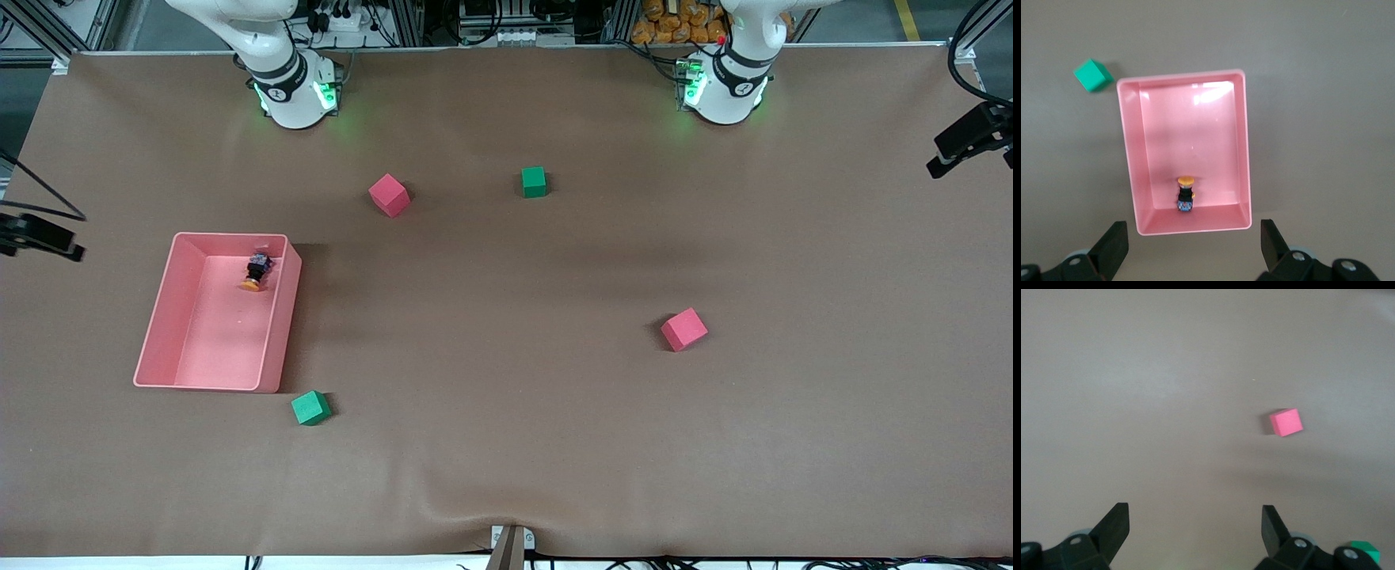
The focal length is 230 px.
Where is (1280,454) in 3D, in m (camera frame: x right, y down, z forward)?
(0.207, 0.066, 0.665)

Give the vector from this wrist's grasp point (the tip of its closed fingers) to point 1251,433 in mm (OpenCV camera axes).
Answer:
(133, -57, 497)

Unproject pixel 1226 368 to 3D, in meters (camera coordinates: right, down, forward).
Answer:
(0.047, -0.181, 0.643)

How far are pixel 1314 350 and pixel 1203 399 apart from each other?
34.2 cm

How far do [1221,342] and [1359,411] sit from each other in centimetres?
44.1

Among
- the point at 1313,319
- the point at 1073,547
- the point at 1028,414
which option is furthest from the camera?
the point at 1028,414

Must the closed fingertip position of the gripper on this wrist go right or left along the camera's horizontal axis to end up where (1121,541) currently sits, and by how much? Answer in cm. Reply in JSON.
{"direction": "left", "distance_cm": 4.4}

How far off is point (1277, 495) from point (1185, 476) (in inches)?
11.06

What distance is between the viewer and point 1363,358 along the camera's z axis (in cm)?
63.2

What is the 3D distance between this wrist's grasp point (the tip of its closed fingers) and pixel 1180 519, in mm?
572

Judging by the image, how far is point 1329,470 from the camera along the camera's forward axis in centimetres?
66.7

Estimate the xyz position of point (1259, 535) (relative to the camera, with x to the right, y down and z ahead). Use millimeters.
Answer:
(153, 318, 693)

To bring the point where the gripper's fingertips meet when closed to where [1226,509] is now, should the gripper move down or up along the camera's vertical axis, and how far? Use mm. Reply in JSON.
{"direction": "down", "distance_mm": 172}

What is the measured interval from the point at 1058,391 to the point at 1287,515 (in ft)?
2.542

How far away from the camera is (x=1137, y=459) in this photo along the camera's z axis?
0.676 metres

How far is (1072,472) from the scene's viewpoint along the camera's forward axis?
0.685 metres

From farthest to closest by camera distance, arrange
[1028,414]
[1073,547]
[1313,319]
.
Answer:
[1028,414] > [1313,319] > [1073,547]

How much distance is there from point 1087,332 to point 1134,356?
149mm

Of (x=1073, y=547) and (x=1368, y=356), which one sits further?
(x=1368, y=356)

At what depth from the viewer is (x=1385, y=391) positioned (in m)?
0.640

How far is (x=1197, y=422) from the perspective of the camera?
661 mm

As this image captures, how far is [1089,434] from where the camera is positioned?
0.671 meters

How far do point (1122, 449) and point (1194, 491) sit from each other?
24.9 centimetres

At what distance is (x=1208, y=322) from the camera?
632 mm

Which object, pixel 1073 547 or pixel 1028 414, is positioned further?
pixel 1028 414

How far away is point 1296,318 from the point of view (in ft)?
2.053

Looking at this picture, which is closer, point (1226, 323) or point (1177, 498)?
point (1226, 323)
